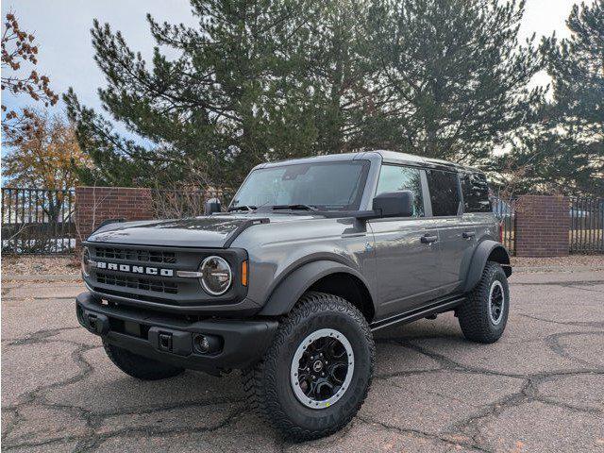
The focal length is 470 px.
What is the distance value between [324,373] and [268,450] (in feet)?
1.80

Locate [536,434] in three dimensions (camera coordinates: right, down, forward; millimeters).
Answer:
(1439, 1277, 2861)

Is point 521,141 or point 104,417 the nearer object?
point 104,417

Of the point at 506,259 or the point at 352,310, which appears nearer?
the point at 352,310

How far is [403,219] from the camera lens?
3.91 m

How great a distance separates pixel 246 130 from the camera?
14.9 metres

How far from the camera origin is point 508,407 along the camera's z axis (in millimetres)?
3268

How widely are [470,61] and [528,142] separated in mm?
4480

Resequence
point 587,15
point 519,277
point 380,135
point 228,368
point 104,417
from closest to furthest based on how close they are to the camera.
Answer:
point 228,368 < point 104,417 < point 519,277 < point 380,135 < point 587,15

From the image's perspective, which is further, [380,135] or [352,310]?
[380,135]

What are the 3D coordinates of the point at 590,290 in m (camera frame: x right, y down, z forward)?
(5.47, 1.21, 8.84)

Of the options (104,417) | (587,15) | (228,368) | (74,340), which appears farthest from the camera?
(587,15)

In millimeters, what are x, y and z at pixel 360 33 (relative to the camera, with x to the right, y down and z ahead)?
(2287, -7606, 18375)

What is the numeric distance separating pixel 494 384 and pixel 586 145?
22.9 metres

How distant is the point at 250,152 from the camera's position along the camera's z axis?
14812 mm

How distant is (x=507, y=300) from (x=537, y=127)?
57.5 feet

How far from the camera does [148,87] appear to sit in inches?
594

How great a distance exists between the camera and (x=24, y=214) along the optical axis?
11820 mm

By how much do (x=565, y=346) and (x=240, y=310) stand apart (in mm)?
3867

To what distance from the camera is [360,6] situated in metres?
19.1

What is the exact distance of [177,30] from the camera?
50.4 feet

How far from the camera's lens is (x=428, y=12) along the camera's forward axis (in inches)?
709

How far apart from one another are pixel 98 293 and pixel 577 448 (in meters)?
3.16
